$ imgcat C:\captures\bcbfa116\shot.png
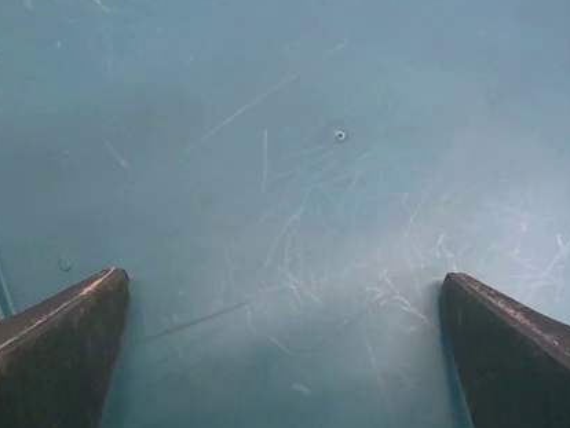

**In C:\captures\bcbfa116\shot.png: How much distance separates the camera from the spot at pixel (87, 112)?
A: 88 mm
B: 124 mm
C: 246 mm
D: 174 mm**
D

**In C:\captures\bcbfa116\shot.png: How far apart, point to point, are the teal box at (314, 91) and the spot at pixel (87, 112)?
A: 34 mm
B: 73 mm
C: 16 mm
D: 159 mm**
B

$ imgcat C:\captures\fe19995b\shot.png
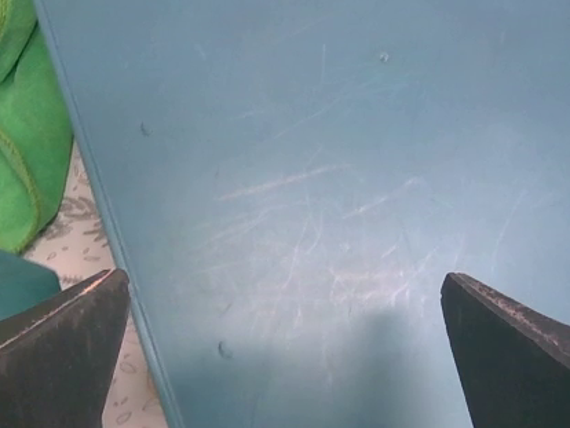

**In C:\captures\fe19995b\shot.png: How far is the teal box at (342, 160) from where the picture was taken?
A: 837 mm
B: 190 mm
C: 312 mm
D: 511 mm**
B

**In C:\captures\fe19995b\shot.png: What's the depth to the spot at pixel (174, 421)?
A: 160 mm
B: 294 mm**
A

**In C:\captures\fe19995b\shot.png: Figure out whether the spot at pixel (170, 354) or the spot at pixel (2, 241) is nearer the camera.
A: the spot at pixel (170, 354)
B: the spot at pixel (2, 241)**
A

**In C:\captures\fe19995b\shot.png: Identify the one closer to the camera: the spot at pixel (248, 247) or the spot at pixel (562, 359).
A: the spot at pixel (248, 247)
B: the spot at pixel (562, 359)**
B

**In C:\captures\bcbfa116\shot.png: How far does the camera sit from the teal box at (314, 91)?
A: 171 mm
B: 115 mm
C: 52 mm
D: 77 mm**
A

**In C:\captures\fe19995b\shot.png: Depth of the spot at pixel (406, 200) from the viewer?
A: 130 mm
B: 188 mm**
B

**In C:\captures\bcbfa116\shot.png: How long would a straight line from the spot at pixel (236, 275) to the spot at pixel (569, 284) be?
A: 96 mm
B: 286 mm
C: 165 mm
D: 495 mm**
A

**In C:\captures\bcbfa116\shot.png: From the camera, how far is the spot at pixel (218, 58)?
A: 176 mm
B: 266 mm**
A

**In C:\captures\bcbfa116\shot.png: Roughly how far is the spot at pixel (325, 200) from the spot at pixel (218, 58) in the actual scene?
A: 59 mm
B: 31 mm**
A

